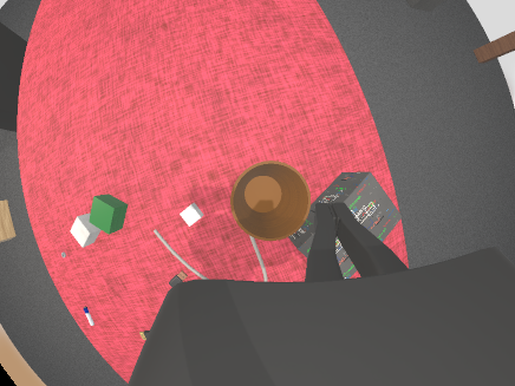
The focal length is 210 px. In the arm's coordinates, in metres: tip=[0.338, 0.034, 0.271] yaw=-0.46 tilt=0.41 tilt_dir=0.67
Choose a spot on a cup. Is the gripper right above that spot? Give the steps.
Cup: at (271, 201)
Spot straight below the gripper: (279, 191)
Error right in the image ≈ -0.013 m
Error up in the image ≈ -0.015 m
Image right, in the arm's axes = (cos(yaw), sin(yaw)) = (cos(-0.46), sin(-0.46)) = (0.896, -0.444)
Image up, in the arm's axes = (-sin(yaw), cos(yaw)) = (0.444, 0.896)
Move = error right × image right + error up × image up = -0.013 × (0.896, -0.444) + (-0.015) × (0.444, 0.896) = (-0.018, -0.008) m
Target = tip + move = (0.338, 0.034) + (-0.018, -0.008) = (0.320, 0.026) m
Distance to move = √((-0.018)² + (-0.008)²) = 0.01970 m
Lined up (within 0.02 m)? 0.01970 < 0.02, so yes
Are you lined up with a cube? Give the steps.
Cube: at (191, 214)
Spot straight below the gripper: (279, 191)
Error right in the image ≈ -0.124 m
Error up in the image ≈ -0.031 m
Image right, in the arm's axes = (cos(yaw), sin(yaw)) = (cos(-0.46), sin(-0.46)) = (0.896, -0.444)
Image up, in the arm's axes = (-sin(yaw), cos(yaw)) = (0.444, 0.896)
Move = error right × image right + error up × image up = -0.124 × (0.896, -0.444) + (-0.031) × (0.444, 0.896) = (-0.125, 0.027) m
Target = tip + move = (0.338, 0.034) + (-0.125, 0.027) = (0.213, 0.061) m
Distance to move = √((-0.125)² + 0.027²) = 0.128 m
Lined up (within 0.02 m)? 0.128 ≥ 0.02, so no
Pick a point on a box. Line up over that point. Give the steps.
Box: at (363, 208)
Spot straight below the gripper: (279, 191)
Error right in the image ≈ 0.093 m
Error up in the image ≈ -0.018 m
Image right, in the arm's axes = (cos(yaw), sin(yaw)) = (cos(-0.46), sin(-0.46)) = (0.896, -0.444)
Image up, in the arm's axes = (-sin(yaw), cos(yaw)) = (0.444, 0.896)
Move = error right × image right + error up × image up = 0.093 × (0.896, -0.444) + (-0.018) × (0.444, 0.896) = (0.075, -0.057) m
Target = tip + move = (0.338, 0.034) + (0.075, -0.057) = (0.413, -0.023) m
Distance to move = √(0.075² + (-0.057)²) = 0.094 m
Lined up to begin with (within 0.02 m)? 0.094 ≥ 0.02, so no
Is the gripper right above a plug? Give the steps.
Plug: at (177, 279)
Spot straight below the gripper: (279, 191)
Error right in the image ≈ -0.160 m
Error up in the image ≈ -0.139 m
Image right, in the arm's axes = (cos(yaw), sin(yaw)) = (cos(-0.46), sin(-0.46)) = (0.896, -0.444)
Image up, in the arm's axes = (-sin(yaw), cos(yaw)) = (0.444, 0.896)
Move = error right × image right + error up × image up = -0.160 × (0.896, -0.444) + (-0.139) × (0.444, 0.896) = (-0.205, -0.054) m
Target = tip + move = (0.338, 0.034) + (-0.205, -0.054) = (0.133, -0.020) m
Distance to move = √((-0.205)² + (-0.054)²) = 0.212 m
Lined up (within 0.02 m)? 0.212 ≥ 0.02, so no
